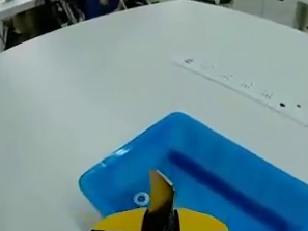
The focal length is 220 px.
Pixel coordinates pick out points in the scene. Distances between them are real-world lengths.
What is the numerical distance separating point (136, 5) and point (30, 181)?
1.929 m

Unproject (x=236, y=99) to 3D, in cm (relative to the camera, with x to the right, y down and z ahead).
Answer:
(12.8, -2.3, 32.2)

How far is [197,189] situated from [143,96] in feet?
0.566

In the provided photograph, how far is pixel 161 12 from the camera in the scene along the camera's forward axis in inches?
27.92

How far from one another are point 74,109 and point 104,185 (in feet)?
0.547

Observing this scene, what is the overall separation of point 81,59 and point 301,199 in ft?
1.470

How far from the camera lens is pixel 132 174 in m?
0.206

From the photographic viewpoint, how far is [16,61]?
455 mm

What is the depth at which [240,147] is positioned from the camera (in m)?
0.181

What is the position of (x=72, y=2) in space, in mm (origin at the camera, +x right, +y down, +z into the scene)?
(-815, -1093, 1838)

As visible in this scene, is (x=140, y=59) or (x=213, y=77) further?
(x=140, y=59)

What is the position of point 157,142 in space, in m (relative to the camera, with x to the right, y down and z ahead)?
(0.003, 0.027, 0.215)

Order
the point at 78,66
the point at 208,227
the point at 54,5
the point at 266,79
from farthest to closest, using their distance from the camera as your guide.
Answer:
1. the point at 54,5
2. the point at 78,66
3. the point at 266,79
4. the point at 208,227

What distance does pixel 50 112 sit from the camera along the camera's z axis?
1.002 feet

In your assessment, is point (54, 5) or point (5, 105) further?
point (54, 5)

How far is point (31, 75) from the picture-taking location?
1.292 feet

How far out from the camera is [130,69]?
1.297 feet

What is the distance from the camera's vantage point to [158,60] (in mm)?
422

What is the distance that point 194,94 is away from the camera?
0.333 meters

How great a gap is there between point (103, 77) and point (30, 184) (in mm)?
229

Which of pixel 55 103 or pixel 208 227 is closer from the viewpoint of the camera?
pixel 208 227

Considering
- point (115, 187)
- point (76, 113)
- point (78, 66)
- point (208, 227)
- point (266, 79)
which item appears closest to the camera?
point (208, 227)

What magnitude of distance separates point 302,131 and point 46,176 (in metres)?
0.339
